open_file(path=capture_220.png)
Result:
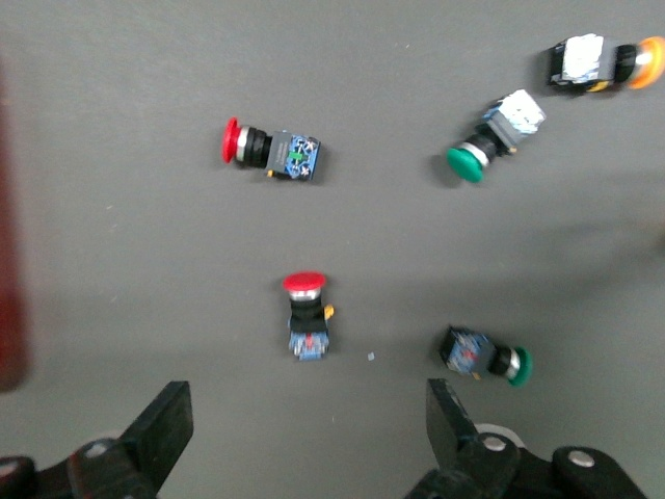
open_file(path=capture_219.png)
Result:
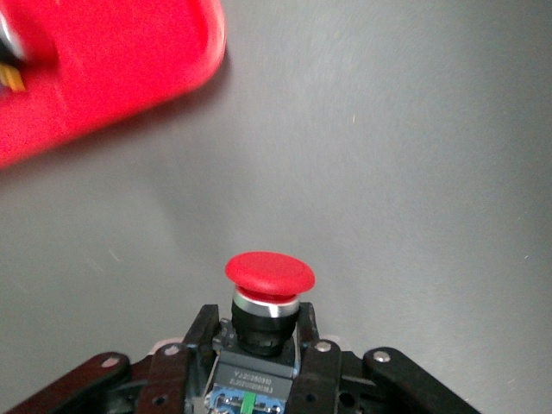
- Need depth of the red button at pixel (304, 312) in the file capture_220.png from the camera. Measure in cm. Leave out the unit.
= 36.2
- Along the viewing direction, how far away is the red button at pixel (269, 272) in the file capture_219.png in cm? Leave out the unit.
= 13.8
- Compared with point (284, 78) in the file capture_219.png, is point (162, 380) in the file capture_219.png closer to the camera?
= yep
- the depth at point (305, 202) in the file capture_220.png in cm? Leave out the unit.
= 37.0
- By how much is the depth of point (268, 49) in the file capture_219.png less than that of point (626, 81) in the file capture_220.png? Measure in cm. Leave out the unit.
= 8.3
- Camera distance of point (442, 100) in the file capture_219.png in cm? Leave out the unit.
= 25.4
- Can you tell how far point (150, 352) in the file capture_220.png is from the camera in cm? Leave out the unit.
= 39.2
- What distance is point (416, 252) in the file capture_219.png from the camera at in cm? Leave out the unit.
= 26.3
